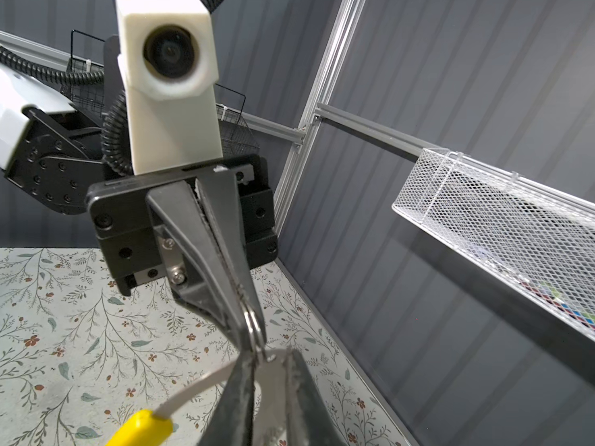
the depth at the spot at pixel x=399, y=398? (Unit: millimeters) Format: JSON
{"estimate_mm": 606}
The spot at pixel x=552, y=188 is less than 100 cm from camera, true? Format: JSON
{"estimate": true}
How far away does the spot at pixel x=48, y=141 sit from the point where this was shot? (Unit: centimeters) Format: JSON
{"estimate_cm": 18.3}
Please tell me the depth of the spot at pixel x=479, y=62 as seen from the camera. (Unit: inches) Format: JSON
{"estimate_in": 20.3}
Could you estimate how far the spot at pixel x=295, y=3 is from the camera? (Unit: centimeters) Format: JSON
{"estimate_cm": 66.1}
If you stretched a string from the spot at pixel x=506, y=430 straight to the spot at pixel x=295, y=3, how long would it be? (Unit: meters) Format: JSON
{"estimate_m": 0.905}
